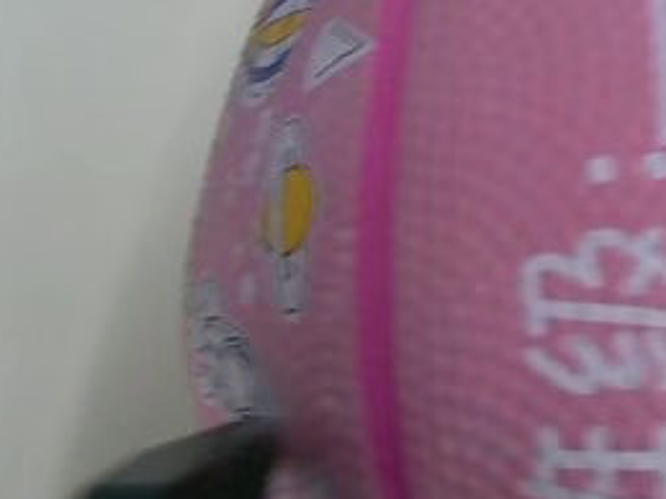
How far does the camera sit from the spot at pixel x=348, y=240? Measure in millimetres.
=> ~87 millimetres
How far off is the spot at pixel x=613, y=464 from whoever took this picture? Measure in millimetres.
=> ~65 millimetres
How far from the camera would you say the spot at pixel x=595, y=376 is? Measure in millimetres.
=> ~67 millimetres
How far away does the spot at pixel x=448, y=289 sit from the point where this was shot? Measure in millimetres.
=> ~77 millimetres
How far does the camera sit from the spot at pixel x=528, y=111? Measure in millimetres.
=> ~75 millimetres
The spot at pixel x=528, y=111 to the spot at pixel x=348, y=240, how far? Measure in millimetres.
=> ~20 millimetres
From this vantage point, how far off is the spot at pixel x=320, y=423? Measure in millimetres.
=> ~91 millimetres
